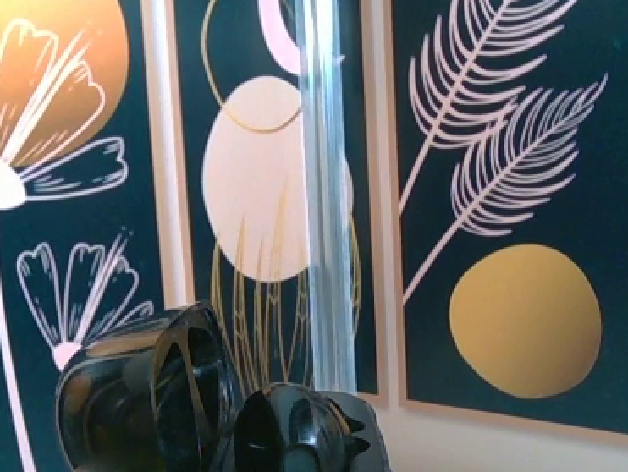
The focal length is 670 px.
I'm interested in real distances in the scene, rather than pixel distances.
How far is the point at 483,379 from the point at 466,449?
0.094 metres

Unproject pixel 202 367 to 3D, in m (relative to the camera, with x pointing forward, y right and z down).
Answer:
(0.087, -0.015, 0.017)

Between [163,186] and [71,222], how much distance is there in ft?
0.380

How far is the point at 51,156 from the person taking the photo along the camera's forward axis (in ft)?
1.937

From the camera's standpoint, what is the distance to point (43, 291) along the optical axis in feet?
1.903

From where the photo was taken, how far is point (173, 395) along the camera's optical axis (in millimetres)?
73

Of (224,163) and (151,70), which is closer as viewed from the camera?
(151,70)

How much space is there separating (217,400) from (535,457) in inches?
30.48

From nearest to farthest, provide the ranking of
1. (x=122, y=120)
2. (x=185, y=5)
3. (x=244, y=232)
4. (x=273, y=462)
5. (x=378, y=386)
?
(x=273, y=462) < (x=122, y=120) < (x=185, y=5) < (x=244, y=232) < (x=378, y=386)

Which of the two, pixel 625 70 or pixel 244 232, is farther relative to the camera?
pixel 244 232

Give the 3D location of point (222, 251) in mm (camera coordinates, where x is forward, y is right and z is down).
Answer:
(763, -105, 18)

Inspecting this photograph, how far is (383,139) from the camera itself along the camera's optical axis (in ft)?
2.805

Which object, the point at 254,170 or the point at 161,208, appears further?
the point at 254,170

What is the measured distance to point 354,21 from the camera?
86.3 cm

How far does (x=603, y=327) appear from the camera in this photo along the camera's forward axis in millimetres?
720

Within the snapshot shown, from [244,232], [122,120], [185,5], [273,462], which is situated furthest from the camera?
[244,232]

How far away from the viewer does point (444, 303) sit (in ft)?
2.716

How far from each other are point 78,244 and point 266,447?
22.90 inches

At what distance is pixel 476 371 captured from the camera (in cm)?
81.0

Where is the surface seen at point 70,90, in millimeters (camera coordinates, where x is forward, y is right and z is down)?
(606, -220, -131)

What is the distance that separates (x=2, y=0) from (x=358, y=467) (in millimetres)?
592

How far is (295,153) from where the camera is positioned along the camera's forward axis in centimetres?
87.2

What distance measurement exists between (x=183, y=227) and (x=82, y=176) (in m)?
0.133
